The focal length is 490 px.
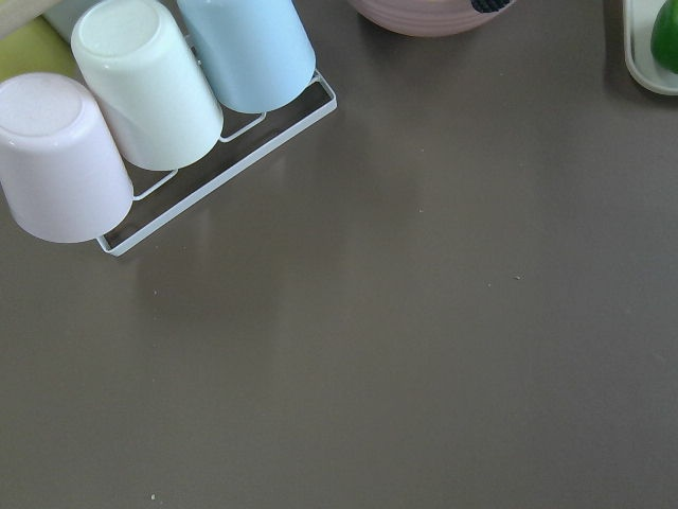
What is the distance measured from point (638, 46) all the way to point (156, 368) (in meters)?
0.47

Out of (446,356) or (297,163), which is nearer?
(446,356)

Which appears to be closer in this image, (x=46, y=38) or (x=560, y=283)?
(x=46, y=38)

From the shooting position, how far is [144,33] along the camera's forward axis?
0.27m

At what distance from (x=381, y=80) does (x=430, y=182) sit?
0.335 feet

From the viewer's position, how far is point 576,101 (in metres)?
0.41

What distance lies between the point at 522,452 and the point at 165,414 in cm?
26.8

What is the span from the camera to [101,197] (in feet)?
1.00

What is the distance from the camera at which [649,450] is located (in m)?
0.35

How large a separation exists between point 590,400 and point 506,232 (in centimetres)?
13.8

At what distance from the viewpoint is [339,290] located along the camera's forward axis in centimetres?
39.0

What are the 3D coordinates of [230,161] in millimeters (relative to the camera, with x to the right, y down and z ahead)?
(-92, -81, 417)

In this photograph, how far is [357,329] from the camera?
1.257 ft

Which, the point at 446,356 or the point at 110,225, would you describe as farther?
the point at 446,356

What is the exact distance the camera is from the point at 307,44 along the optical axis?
0.33 m

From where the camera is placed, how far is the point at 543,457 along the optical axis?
354mm

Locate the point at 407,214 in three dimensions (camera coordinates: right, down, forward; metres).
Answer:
(0.055, -0.035, 0.399)

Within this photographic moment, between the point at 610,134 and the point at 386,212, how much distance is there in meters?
0.19

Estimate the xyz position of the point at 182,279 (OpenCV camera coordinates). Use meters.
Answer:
(-0.128, 0.018, 0.402)

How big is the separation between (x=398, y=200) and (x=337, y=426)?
183 millimetres

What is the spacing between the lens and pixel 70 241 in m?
0.32
